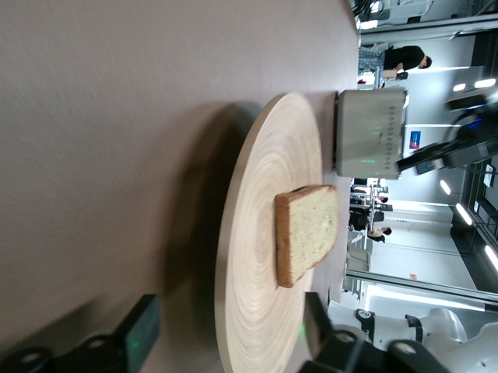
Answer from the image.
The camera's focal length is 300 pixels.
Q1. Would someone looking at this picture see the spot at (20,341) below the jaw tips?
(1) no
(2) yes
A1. (2)

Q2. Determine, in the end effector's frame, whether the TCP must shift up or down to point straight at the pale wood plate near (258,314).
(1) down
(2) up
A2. (1)

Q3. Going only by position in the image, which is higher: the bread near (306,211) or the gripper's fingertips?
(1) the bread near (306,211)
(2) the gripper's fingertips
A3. (1)

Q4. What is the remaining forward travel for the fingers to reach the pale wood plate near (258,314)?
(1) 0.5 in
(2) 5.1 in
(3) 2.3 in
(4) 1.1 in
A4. (2)

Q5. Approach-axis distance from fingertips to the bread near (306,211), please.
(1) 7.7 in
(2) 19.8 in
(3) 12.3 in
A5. (1)

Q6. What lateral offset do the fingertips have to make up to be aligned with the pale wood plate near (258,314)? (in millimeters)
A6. right 17 mm

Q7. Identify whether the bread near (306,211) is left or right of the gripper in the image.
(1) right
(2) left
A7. (1)

